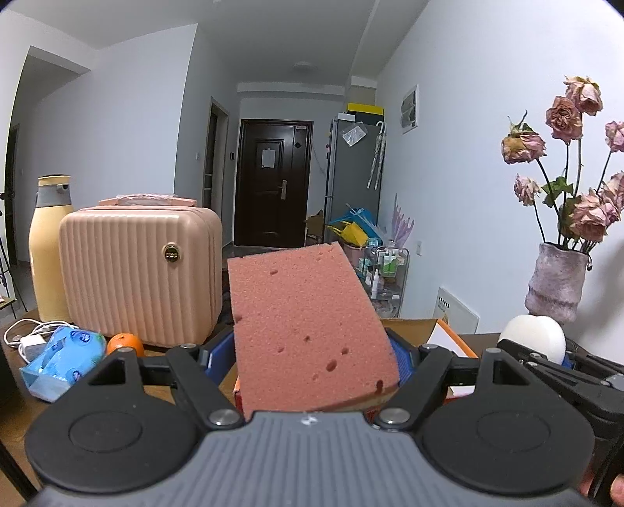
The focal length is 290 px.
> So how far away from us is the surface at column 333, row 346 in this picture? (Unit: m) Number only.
0.119
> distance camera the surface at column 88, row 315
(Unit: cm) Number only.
41.8
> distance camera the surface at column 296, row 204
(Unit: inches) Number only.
186.6
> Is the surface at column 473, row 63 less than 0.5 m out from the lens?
no
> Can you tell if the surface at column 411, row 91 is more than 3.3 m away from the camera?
no
